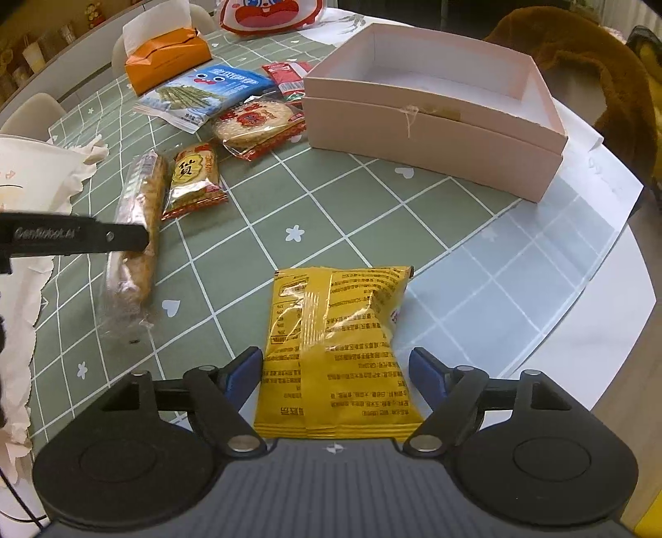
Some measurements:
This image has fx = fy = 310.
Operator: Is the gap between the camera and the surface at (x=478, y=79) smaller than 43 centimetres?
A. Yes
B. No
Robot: A. Yes
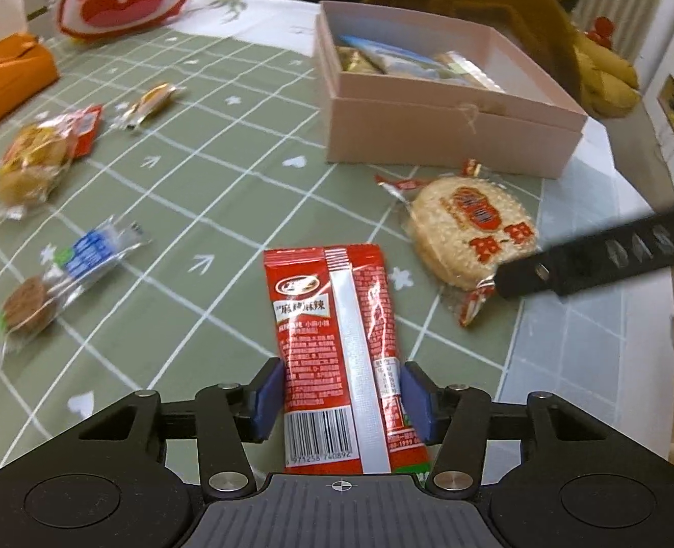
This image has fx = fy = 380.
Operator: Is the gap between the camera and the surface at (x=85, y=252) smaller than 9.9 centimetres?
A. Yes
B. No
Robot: B. No
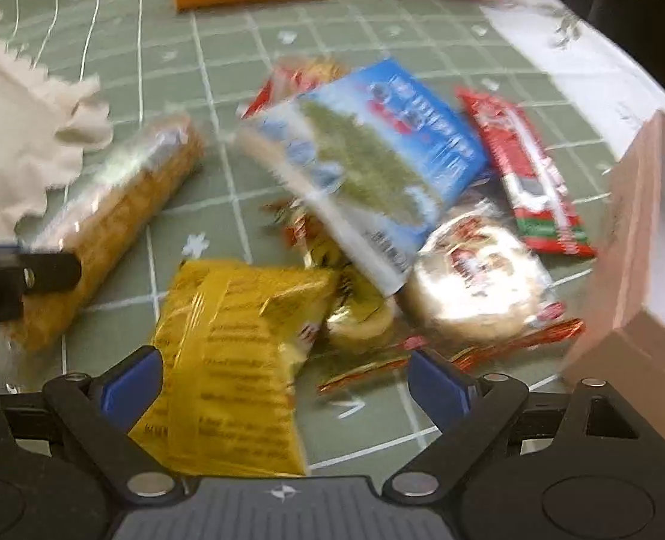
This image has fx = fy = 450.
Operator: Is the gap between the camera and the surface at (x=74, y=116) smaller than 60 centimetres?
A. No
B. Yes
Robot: B. Yes
